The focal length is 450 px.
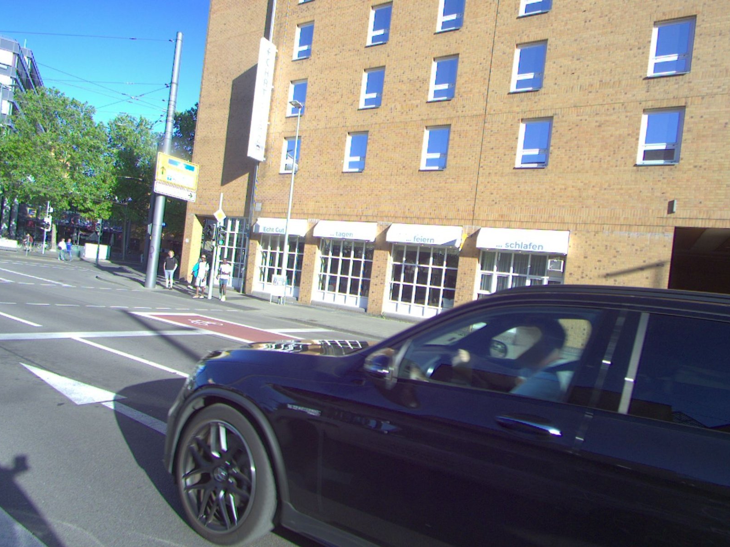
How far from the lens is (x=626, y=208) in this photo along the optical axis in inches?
583

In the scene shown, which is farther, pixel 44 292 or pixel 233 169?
pixel 233 169

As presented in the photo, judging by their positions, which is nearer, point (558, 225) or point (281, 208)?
point (558, 225)

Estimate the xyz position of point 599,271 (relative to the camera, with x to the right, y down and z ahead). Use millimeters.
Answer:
(7838, -47, 15035)

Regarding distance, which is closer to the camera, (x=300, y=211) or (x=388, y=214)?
(x=388, y=214)

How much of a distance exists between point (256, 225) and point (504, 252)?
12.4 meters

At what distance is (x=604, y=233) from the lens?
15.1 meters

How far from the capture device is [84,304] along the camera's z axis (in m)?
12.5

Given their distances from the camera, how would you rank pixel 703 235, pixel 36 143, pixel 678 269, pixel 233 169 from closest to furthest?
1. pixel 703 235
2. pixel 233 169
3. pixel 678 269
4. pixel 36 143

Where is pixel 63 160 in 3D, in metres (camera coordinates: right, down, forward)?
(-37.25, -13.45, 56.00)

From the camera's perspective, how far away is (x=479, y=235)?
55.5 feet

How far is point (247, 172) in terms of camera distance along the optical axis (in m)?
24.1

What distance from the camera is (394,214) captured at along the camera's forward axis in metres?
19.2

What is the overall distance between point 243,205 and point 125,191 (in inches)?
1220

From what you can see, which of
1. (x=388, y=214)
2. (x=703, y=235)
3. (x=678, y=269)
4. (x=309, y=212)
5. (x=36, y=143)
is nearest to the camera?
(x=703, y=235)

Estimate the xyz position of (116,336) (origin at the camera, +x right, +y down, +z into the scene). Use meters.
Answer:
(-4.62, 1.13, 8.34)

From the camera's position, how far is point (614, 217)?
14.9 meters

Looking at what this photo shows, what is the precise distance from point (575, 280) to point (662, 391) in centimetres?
1389

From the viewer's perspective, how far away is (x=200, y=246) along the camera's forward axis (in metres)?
26.5

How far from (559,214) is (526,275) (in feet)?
7.59

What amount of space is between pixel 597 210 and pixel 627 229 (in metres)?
1.10

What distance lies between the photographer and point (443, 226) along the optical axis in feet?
59.0

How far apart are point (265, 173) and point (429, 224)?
31.7ft
